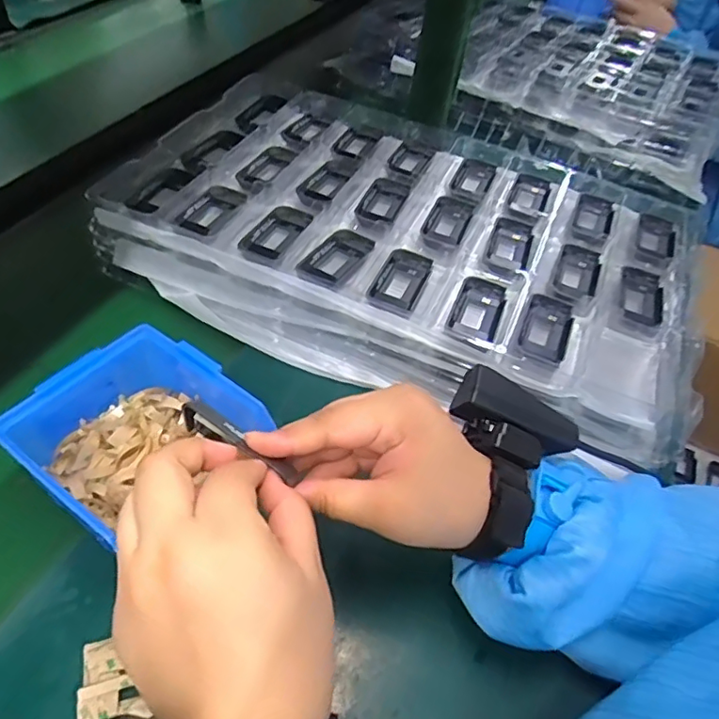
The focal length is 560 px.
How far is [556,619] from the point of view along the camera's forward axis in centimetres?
29.5

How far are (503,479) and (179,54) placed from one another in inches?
45.31

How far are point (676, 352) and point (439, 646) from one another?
285mm

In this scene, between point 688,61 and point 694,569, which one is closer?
point 694,569

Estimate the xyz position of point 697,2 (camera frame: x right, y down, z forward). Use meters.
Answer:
(0.550, -0.581, 0.945)

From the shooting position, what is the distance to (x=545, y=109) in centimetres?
73.8

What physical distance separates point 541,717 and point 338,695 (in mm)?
118

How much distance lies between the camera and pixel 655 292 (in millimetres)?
493

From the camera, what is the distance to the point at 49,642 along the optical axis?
1.009 feet

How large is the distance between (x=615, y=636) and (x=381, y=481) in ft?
0.576

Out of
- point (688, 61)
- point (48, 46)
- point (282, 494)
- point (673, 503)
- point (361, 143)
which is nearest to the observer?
point (282, 494)

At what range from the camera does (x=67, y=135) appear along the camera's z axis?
106.2 cm

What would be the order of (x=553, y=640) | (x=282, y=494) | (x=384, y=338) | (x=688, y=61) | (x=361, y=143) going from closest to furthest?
(x=282, y=494)
(x=553, y=640)
(x=384, y=338)
(x=361, y=143)
(x=688, y=61)

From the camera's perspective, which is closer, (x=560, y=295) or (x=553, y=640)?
(x=553, y=640)

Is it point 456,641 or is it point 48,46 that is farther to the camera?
point 48,46

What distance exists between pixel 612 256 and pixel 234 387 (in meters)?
0.366

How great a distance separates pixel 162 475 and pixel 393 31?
0.760 meters

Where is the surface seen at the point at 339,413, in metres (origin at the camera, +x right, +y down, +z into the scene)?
(-0.011, 0.028, 0.286)

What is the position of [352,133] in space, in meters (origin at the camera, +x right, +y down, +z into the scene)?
(-0.008, -0.242, 0.610)

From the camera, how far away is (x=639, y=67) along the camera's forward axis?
0.773m

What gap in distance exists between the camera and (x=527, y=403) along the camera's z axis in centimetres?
33.1

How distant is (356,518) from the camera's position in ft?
0.946

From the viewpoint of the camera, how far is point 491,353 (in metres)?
0.405
